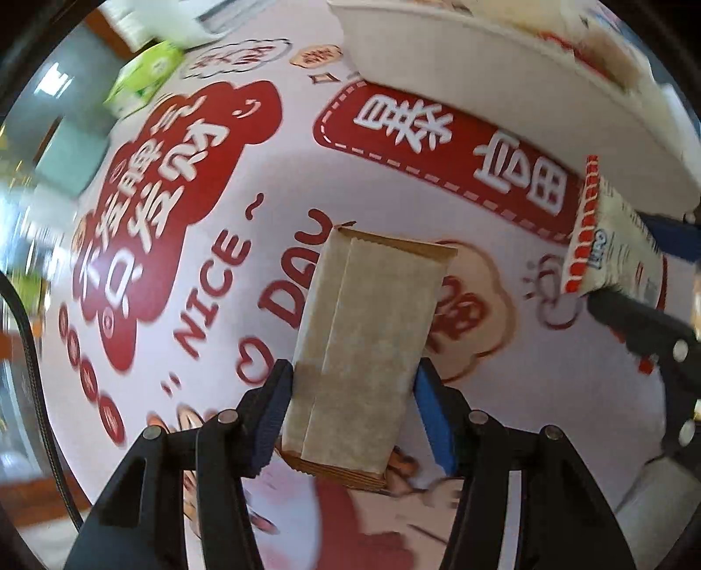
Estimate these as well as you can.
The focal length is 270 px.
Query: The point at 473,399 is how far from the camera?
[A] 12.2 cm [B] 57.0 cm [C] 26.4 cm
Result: [A] 12.2 cm
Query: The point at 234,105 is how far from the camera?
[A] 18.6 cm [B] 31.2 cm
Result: [A] 18.6 cm
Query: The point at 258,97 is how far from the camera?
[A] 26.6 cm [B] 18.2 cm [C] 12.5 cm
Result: [B] 18.2 cm
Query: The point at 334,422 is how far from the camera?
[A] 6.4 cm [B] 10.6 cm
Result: [B] 10.6 cm
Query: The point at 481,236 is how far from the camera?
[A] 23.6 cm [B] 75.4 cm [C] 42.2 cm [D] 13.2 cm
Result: [D] 13.2 cm
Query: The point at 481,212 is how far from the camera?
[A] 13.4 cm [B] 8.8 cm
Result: [A] 13.4 cm
